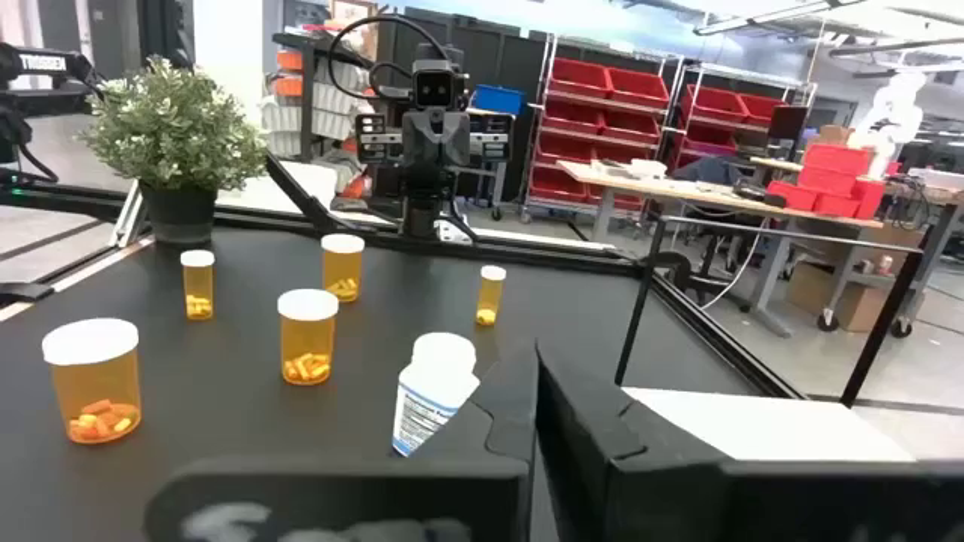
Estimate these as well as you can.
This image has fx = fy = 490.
From the camera's view, compared with the white bottle at column 437, row 378, is the white cap at column 88, row 341 right or left?
A) right B) left
B) left
Does a forward translation of 11 inches carry the gripper's fingertips past the point level with the white bottle at column 437, row 378?
A) Yes B) No
A) Yes
Looking at the photo, should the gripper move up or down to decrease its distance from the white bottle at column 437, row 378?
A) down B) up
A) down
